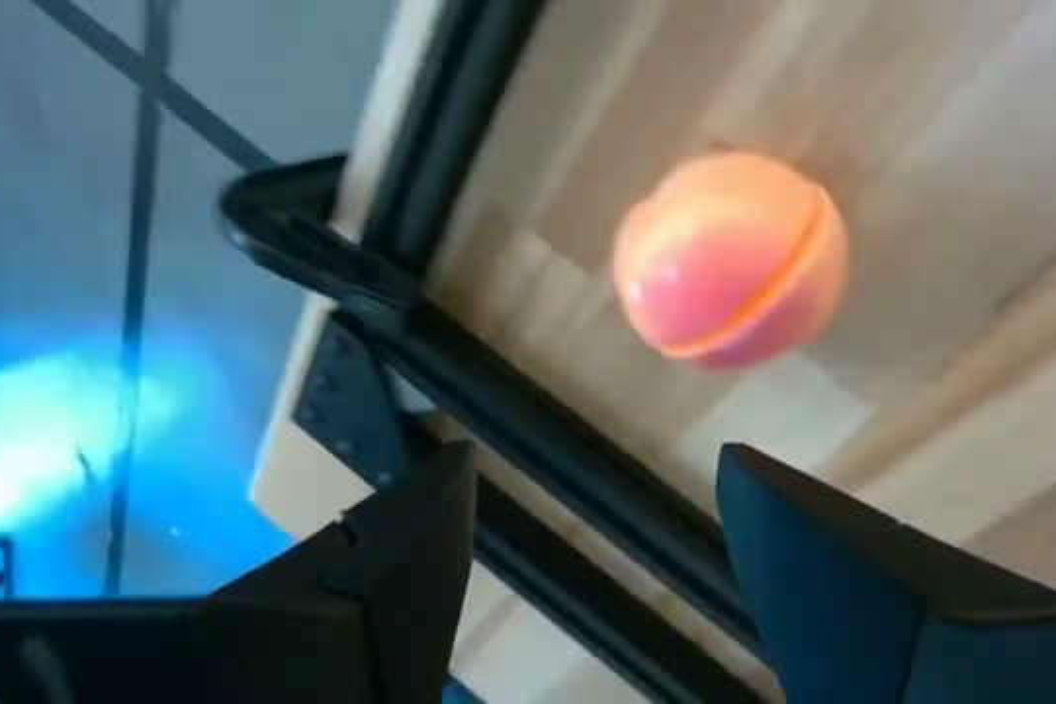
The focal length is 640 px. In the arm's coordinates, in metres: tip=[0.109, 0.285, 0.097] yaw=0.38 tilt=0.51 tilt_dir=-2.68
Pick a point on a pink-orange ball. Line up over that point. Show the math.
Pink-orange ball: at (732, 259)
Spot straight below the gripper: (711, 341)
Error right in the image ≈ 0.004 m
Error up in the image ≈ 0.022 m
Image right, in the arm's axes = (cos(yaw), sin(yaw)) = (cos(0.38), sin(0.38)) = (0.929, 0.371)
Image up, in the arm's axes = (-sin(yaw), cos(yaw)) = (-0.371, 0.929)
Move = error right × image right + error up × image up = 0.004 × (0.929, 0.371) + 0.022 × (-0.371, 0.929) = (-0.004, 0.022) m
Target = tip + move = (0.109, 0.285) + (-0.004, 0.022) = (0.105, 0.307) m
Length of the move = √((-0.004)² + 0.022²) = 0.022 m
Lined up before moving (within 0.02 m)? 0.022 ≥ 0.02, so no
